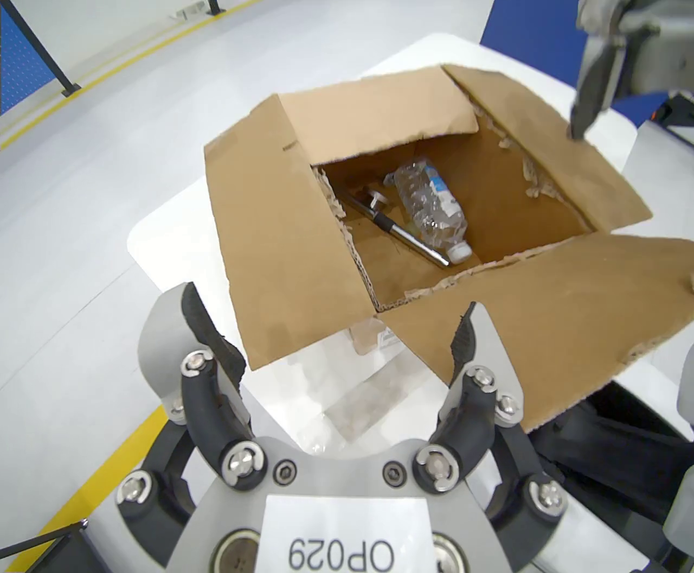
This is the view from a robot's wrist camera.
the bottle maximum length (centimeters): 18.1
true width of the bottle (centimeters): 6.7
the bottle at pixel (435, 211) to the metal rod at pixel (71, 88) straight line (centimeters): 280.4
